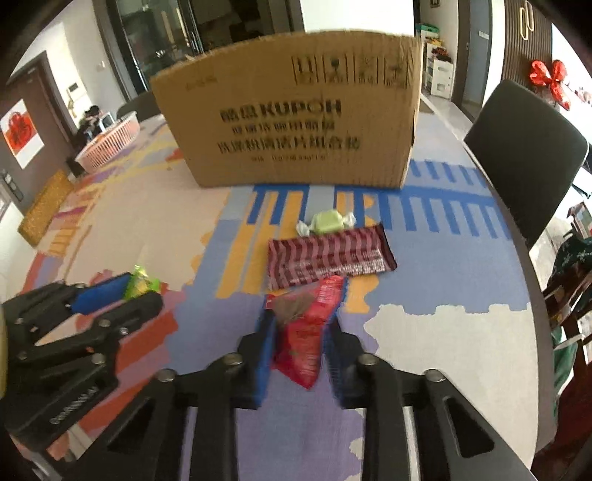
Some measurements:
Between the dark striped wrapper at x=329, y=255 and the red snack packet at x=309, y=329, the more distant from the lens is the dark striped wrapper.
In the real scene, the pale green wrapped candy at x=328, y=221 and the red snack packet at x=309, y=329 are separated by 4 inches, point to point.
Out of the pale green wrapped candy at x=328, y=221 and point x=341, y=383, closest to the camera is point x=341, y=383.
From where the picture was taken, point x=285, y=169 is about 8 inches away.
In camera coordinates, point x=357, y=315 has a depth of 6 inches.
